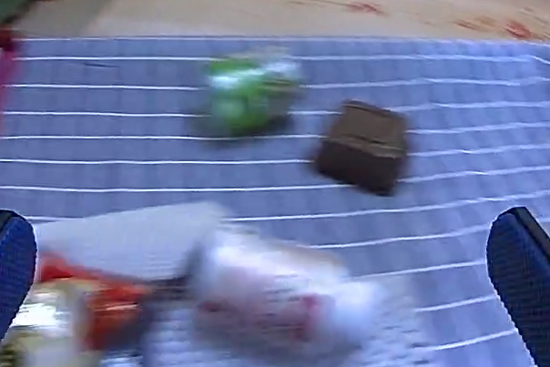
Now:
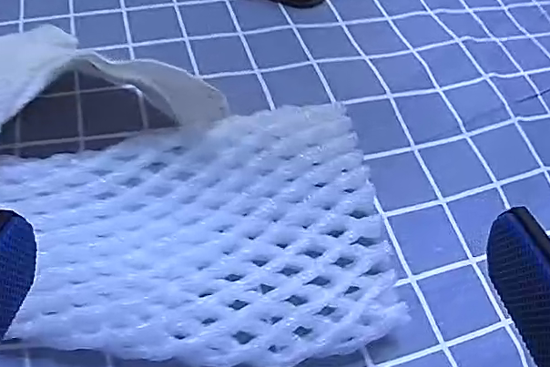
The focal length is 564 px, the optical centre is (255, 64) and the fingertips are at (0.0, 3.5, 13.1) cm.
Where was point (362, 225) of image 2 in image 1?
[420, 352]
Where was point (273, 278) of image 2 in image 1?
out of view
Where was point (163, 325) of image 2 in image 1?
out of view
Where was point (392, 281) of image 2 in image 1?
out of view
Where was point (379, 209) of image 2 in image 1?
[432, 343]
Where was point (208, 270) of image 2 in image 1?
out of view
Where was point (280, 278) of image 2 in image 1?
out of view
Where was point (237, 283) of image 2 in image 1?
out of view
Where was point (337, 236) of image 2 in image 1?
[402, 359]
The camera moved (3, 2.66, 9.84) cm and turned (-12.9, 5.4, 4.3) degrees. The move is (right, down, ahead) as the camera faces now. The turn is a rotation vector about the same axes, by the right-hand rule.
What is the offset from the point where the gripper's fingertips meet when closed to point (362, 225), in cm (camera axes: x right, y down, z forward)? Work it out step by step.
In image 1: (420, 352)
Lens distortion: too large to triangulate
Depth ≈ 18.5 cm
Right of the camera ≈ 3.7 cm
Down from the camera ≈ 5.5 cm
From the fingertips = (right, down, depth) - fingertips = (3.7, 5.5, 18.5) - (0.0, 3.5, 13.1) = (3.7, 2.0, 5.4) cm
Between the fingers? no
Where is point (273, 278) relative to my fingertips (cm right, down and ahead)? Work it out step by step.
In image 1: out of view, so can't triangulate
Depth ≈ 16.6 cm
Right of the camera ≈ 0.6 cm
Down from the camera ≈ 6.7 cm
From the fingertips = (right, down, depth) - fingertips = (0.6, 6.7, 16.6) - (0.0, 3.5, 13.1) = (0.6, 3.2, 3.5) cm
Between the fingers? no
